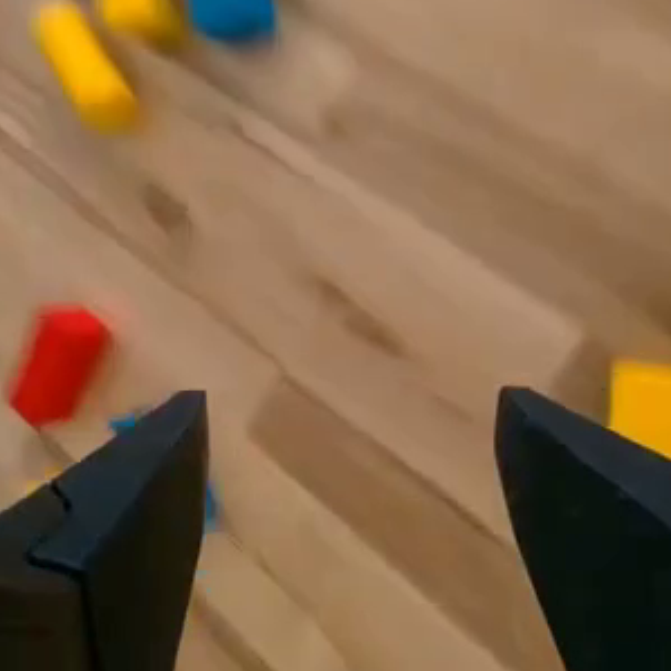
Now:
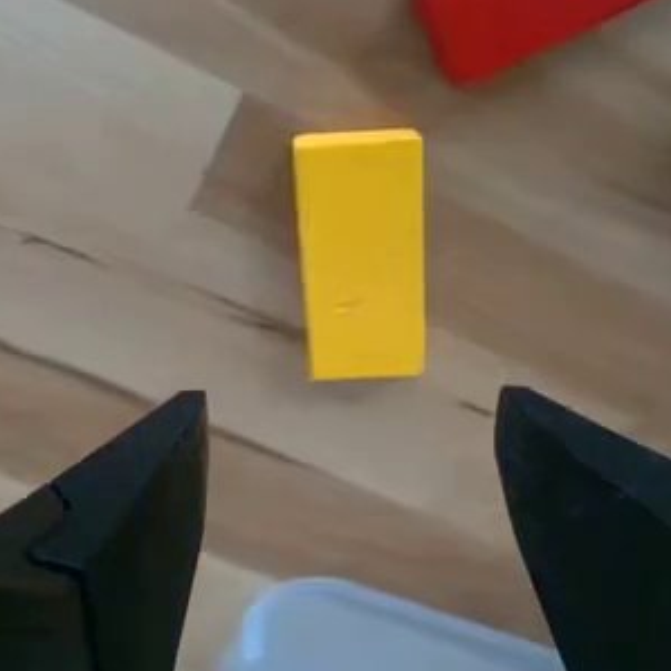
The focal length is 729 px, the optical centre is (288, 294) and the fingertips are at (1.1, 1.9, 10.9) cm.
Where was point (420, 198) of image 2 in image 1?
out of view
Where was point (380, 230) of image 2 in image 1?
[667, 429]
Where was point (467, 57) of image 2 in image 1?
out of view
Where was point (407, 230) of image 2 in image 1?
out of view
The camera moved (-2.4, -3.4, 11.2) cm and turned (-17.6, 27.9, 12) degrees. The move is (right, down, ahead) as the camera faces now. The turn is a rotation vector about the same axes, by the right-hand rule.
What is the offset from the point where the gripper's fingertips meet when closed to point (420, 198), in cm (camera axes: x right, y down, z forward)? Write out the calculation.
Same point in image 1: out of view, so can't triangulate
Estimated depth ≈ 17.0 cm
Right of the camera = (x - centre x) × depth / focal length = (420 - 288) × 17.0 / 729 = 3.1 cm
Down from the camera = (y - centre y) × depth / focal length = (198 - 294) × 17.0 / 729 = -2.2 cm
From the fingertips = (right, down, depth) - fingertips = (3.1, -2.2, 17.0) - (1.1, 1.9, 10.9) = (2.0, -4.1, 6.1) cm
Between the fingers? no
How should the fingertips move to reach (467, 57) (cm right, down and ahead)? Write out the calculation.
Same point in image 1: out of view, so can't triangulate
Estimated depth ≈ 15.9 cm
Right of the camera = (x - centre x) × depth / focal length = (467 - 288) × 15.9 / 729 = 3.9 cm
Down from the camera = (y - centre y) × depth / focal length = (57 - 294) × 15.9 / 729 = -5.2 cm
From the fingertips = (right, down, depth) - fingertips = (3.9, -5.2, 15.9) - (1.1, 1.9, 10.9) = (2.8, -7.1, 5.0) cm
Between the fingers? no
